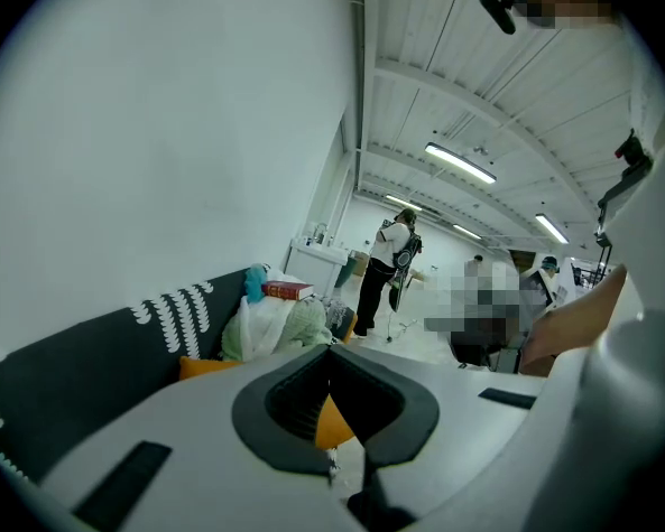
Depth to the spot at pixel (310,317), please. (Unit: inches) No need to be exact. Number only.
28

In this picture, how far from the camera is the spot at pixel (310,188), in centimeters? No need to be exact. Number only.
143

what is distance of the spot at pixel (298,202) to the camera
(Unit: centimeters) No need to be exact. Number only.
129

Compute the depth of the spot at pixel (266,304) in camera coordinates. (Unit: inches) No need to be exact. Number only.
28

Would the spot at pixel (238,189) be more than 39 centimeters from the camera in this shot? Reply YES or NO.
YES

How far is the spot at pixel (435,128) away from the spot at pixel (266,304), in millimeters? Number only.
3069

